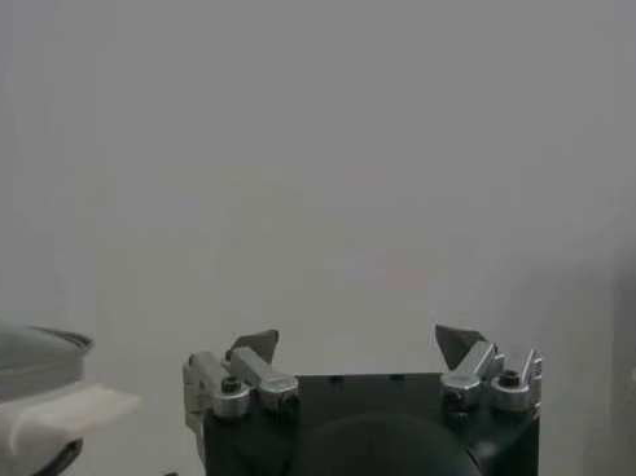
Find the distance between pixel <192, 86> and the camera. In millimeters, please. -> 590 millimeters, roughly.
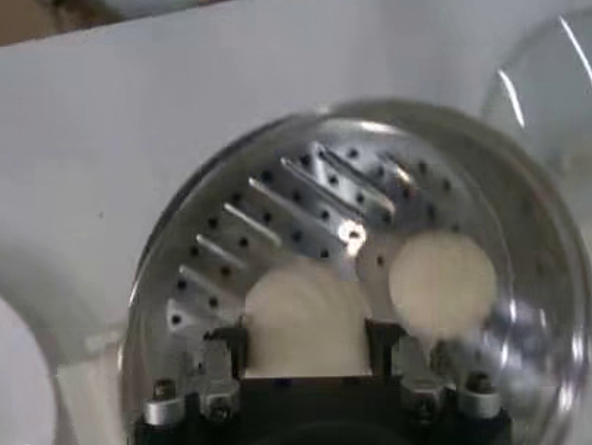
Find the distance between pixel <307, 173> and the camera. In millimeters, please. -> 335 millimeters, roughly.
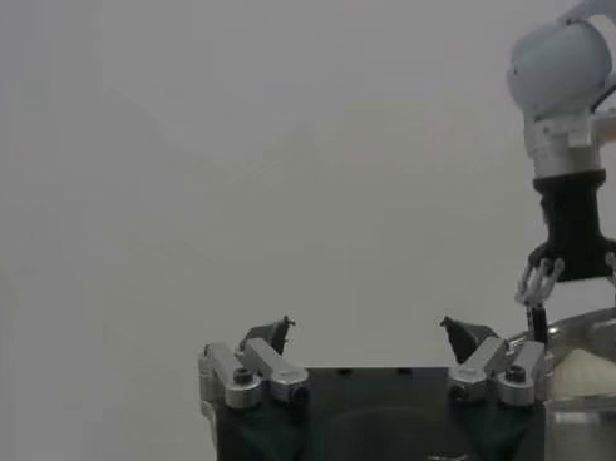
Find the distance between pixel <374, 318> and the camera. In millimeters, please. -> 620 millimeters, roughly.
